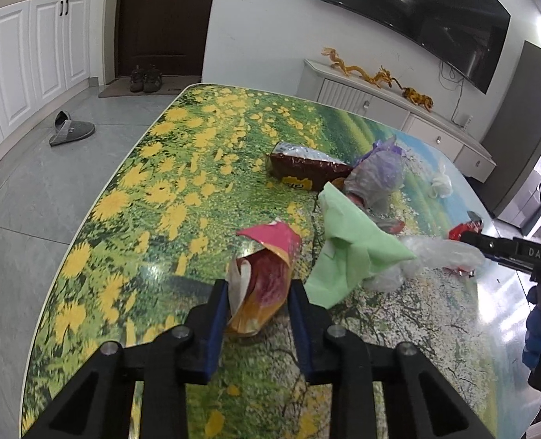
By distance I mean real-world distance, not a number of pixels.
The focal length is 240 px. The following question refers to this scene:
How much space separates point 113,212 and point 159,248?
55 mm

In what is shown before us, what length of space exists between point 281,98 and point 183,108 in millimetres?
182

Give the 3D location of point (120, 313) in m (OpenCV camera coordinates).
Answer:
(-0.088, 0.056, 0.115)

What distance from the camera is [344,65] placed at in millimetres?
1225

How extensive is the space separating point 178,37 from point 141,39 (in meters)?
0.353

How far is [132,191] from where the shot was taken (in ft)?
0.591

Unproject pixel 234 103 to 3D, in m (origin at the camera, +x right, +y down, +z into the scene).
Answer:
(-0.053, -0.178, 0.338)

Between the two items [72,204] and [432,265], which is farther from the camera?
[72,204]

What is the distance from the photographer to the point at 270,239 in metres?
0.120

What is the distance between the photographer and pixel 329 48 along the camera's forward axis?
3.430 ft

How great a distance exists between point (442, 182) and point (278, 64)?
4.354ft

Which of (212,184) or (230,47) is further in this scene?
(230,47)

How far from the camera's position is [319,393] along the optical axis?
0.109m

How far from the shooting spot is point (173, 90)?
1.485 metres

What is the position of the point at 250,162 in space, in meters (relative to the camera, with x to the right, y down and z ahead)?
(-0.020, -0.058, 0.239)

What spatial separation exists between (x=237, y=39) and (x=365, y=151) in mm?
1289

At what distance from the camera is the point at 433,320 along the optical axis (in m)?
0.156

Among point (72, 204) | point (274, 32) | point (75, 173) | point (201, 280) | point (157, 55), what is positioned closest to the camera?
point (201, 280)

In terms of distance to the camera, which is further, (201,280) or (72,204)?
(72,204)

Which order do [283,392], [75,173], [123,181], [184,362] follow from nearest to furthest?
[184,362] < [283,392] < [123,181] < [75,173]

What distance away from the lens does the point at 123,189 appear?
0.588 ft

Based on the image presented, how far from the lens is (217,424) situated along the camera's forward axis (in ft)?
0.288

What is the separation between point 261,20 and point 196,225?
1.431 metres
